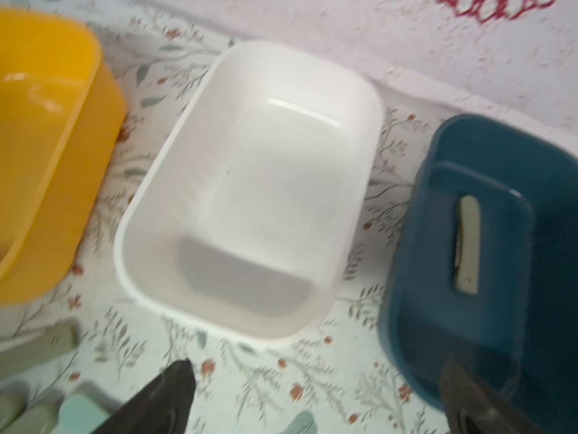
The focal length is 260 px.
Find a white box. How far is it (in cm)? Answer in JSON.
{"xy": [271, 182], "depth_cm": 28.0}
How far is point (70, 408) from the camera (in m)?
0.206
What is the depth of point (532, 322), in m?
0.253
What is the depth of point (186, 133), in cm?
22.5
